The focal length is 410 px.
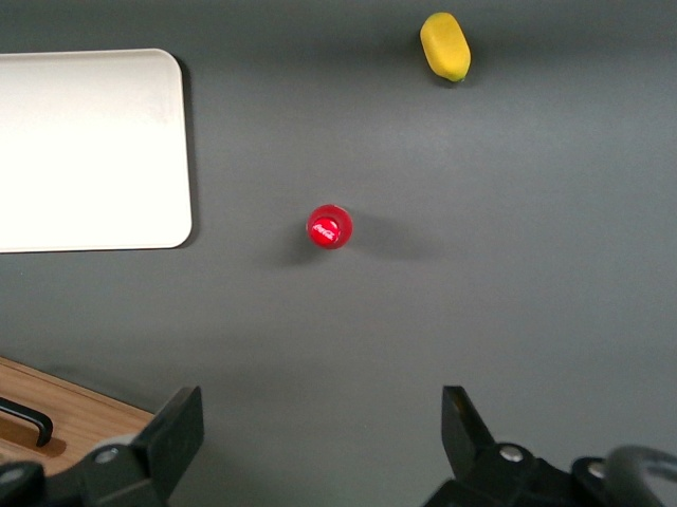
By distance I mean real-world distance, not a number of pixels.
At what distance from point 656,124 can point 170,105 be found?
662 mm

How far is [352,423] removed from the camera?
1.963ft

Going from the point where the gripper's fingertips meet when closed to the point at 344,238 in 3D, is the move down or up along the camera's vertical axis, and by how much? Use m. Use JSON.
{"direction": "up", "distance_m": 0.071}

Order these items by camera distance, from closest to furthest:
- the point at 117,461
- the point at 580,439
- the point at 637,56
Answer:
the point at 117,461 < the point at 637,56 < the point at 580,439

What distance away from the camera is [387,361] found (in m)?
0.588

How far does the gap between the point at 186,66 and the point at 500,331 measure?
1.874 ft

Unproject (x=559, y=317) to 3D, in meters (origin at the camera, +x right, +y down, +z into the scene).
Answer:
(0.308, 0.091, 0.579)

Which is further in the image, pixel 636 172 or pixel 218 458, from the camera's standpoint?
pixel 218 458

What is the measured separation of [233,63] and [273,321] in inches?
14.14

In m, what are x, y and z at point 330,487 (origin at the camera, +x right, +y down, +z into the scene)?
(-0.019, 0.352, 0.609)

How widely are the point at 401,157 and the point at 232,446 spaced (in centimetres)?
48.7

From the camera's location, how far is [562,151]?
0.555 metres

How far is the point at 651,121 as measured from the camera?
550mm

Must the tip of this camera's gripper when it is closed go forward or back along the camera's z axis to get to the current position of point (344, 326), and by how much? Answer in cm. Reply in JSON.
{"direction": "forward", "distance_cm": 42.8}

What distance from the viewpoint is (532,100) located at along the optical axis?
548 millimetres

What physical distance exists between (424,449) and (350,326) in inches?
8.57

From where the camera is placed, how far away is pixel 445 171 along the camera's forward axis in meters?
0.559

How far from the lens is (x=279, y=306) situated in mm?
580

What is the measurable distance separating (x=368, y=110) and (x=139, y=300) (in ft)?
1.377

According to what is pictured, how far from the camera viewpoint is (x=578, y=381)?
1.932 ft

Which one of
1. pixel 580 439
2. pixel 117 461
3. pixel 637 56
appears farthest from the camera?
pixel 580 439

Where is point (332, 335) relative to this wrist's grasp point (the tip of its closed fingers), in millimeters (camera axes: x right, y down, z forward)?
(-5, 63, 429)

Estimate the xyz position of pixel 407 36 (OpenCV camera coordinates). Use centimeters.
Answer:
(8.6, -29.2, 54.1)

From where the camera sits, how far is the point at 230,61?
0.547m

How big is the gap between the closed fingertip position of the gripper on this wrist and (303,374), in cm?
45.5

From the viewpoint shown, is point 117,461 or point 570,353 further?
point 570,353

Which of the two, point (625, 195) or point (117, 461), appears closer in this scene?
point (117, 461)
